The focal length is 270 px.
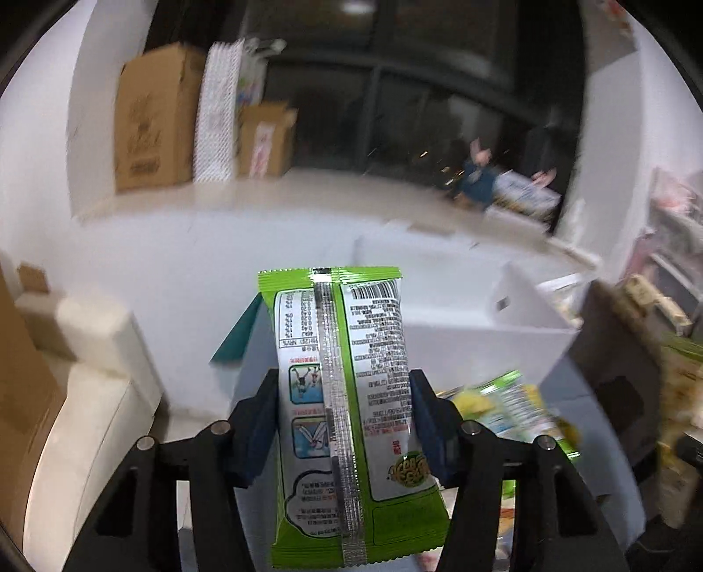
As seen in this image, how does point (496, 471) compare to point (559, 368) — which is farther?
point (559, 368)

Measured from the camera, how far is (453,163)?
2.885 ft

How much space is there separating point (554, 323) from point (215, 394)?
0.793 m

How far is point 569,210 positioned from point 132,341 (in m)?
1.373

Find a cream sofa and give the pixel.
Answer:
[87, 395]

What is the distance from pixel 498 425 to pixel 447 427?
0.578ft

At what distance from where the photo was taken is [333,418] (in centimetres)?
9.5

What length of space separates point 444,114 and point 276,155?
2.128 ft

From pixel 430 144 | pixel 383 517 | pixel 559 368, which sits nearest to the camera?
pixel 383 517

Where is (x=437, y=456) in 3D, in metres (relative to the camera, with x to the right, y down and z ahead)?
(0.029, 0.048, 0.072)

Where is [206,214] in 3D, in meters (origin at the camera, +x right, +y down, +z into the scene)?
(-0.242, -0.155, 0.403)

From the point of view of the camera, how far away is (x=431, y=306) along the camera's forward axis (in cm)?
45.0

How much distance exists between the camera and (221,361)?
0.572 metres

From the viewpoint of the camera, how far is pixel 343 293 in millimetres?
121

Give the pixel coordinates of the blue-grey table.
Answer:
(584, 404)

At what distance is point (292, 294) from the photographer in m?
0.120

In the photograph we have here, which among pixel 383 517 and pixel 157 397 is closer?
pixel 383 517

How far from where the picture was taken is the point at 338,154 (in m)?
0.858

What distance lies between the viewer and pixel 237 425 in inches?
3.00
